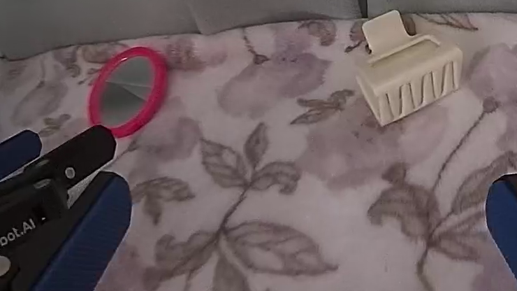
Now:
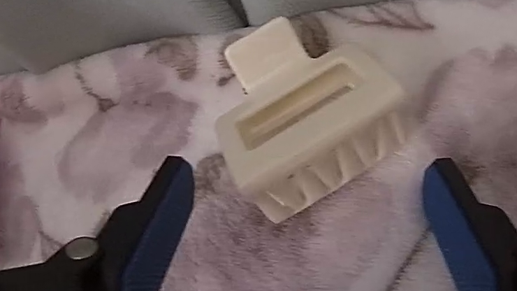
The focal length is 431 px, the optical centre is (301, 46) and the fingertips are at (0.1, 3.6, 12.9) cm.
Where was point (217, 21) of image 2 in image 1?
[351, 11]
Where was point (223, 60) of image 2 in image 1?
[355, 33]
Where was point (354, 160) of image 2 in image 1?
[430, 91]
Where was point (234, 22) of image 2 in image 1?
[359, 15]
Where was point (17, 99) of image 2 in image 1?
[184, 51]
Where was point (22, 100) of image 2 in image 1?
[189, 52]
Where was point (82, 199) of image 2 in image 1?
[239, 117]
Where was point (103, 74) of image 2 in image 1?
[264, 38]
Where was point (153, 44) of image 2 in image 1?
[303, 22]
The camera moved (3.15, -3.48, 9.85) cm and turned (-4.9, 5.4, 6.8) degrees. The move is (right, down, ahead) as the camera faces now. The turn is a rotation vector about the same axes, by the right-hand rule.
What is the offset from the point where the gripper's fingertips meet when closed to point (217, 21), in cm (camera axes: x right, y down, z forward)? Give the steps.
Same point in image 1: (351, 11)
Lens distortion: small
With the camera's turn undone = (351, 11) rotated by (4.9, -5.4, -6.8) degrees = (304, -29)
Parallax in x = 304 - 217 = 87 px
Pixels from centre = 304 - 301 = 3 px
Depth = (focal length * move right - pixels from centre * move ahead) / parallax = (431 * 3.15 - 3 * 9.85) / 87 = (1357.65 - 29.55) / 87 = 1328.1 / 87 = 15.3 cm
Right of the camera = (x - centre x) * depth / focal length = (217 - 301) * 15.3 / 431 = -3.0 cm
Down from the camera = (y - centre y) * depth / focal length = (21 - 46) * 15.3 / 431 = -0.9 cm
From the fingertips = (right, down, depth) - fingertips = (-3.0, -0.9, 15.3) - (0.1, 3.6, 12.9) = (-3.1, -4.5, 2.4) cm
Between the fingers? no
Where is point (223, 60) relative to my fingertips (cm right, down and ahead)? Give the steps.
Same point in image 1: (355, 33)
Lens distortion: small
With the camera's turn undone = (355, 33) rotated by (4.9, -5.4, -6.8) degrees = (310, -8)
Parallax in x = 310 - 223 = 87 px
Pixels from centre = 310 - 301 = 9 px
Depth = (focal length * move right - pixels from centre * move ahead) / parallax = (431 * 3.15 - 9 * 9.85) / 87 = (1357.65 - 88.65) / 87 = 1269 / 87 = 14.6 cm
Right of the camera = (x - centre x) * depth / focal length = (223 - 301) * 14.6 / 431 = -2.6 cm
Down from the camera = (y - centre y) * depth / focal length = (60 - 46) * 14.6 / 431 = 0.5 cm
From the fingertips = (right, down, depth) - fingertips = (-2.6, 0.5, 14.6) - (0.1, 3.6, 12.9) = (-2.7, -3.1, 1.7) cm
Between the fingers? no
